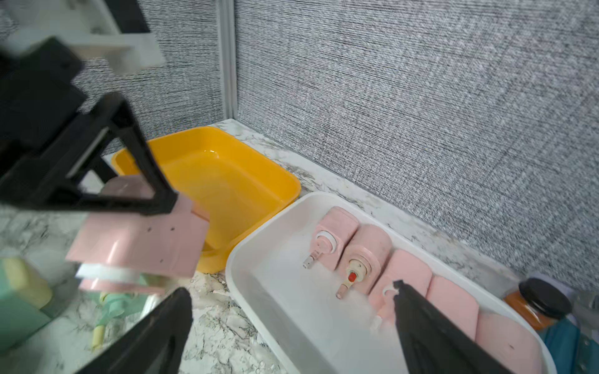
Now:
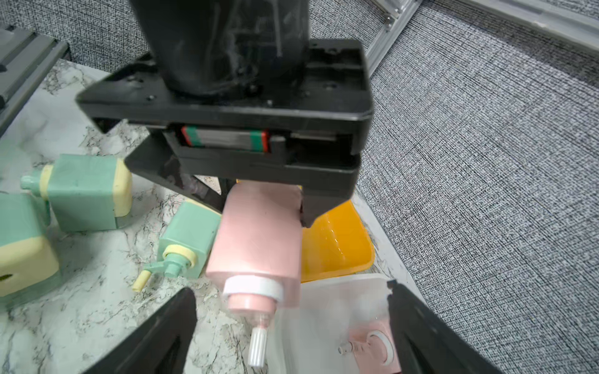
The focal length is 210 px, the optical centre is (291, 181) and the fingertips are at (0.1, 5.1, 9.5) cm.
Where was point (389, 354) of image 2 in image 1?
[332, 240]
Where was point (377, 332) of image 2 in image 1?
[320, 232]
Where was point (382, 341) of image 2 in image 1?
[325, 236]
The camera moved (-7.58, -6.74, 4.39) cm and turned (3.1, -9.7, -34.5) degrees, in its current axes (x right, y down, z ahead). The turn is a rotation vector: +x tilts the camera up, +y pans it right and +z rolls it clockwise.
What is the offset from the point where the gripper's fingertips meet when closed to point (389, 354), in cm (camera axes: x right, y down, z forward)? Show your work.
Match in image 1: (332, 240)
Lens distortion: small, but non-square pixels can throw off triangulation
Depth ≈ 26.7 cm
Right of the camera ≈ 12.5 cm
Down from the camera ≈ 20.6 cm
From the fingertips = (right, down, depth) - fingertips = (12.5, 20.6, 26.7) - (0.1, 5.1, 9.5) = (12.4, 15.5, 17.2) cm
Between the fingers? no
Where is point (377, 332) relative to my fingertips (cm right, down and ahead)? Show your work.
Match in image 1: (320, 232)
Lens distortion: small, but non-square pixels can throw off triangulation
Depth ≈ 28.1 cm
Right of the camera ≈ 11.5 cm
Down from the camera ≈ 18.9 cm
From the fingertips = (right, down, depth) - fingertips = (11.5, 18.9, 28.1) - (0.1, 5.1, 9.5) = (11.4, 13.8, 18.6) cm
Between the fingers? no
